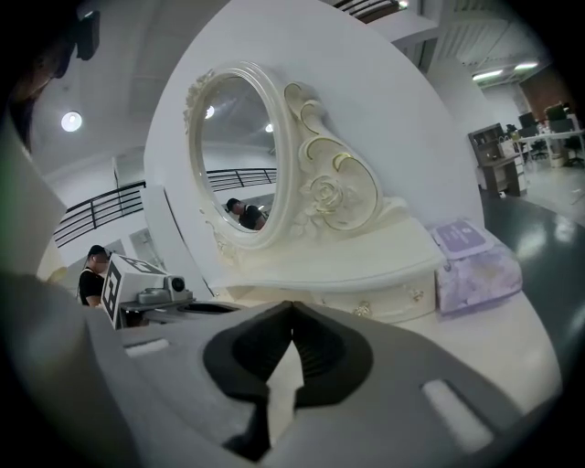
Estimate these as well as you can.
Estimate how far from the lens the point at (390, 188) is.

8.3 inches

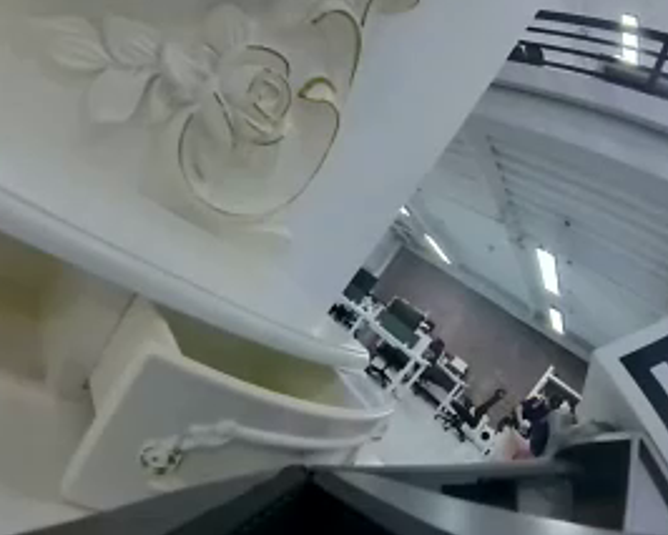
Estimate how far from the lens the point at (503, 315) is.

198.9 inches

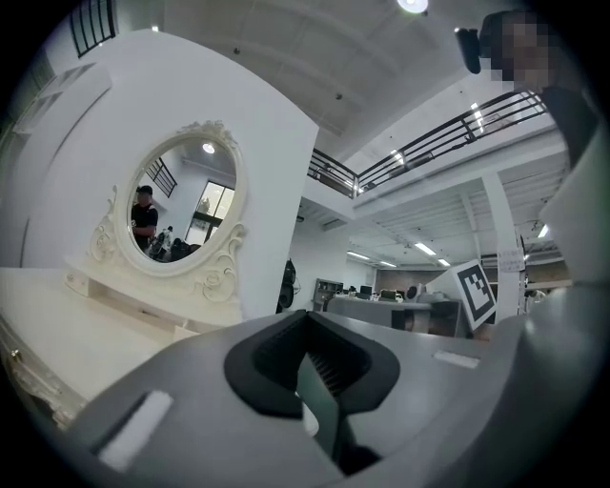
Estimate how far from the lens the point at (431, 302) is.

4.1 inches

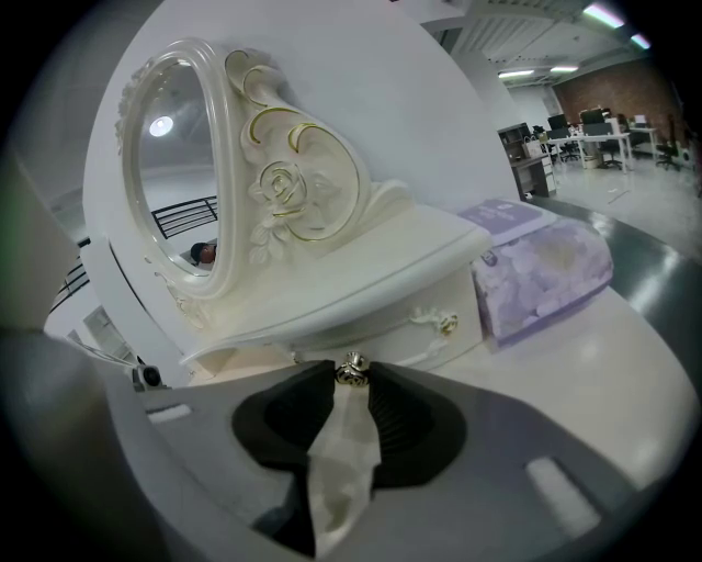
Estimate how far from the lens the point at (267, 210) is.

7.8 inches

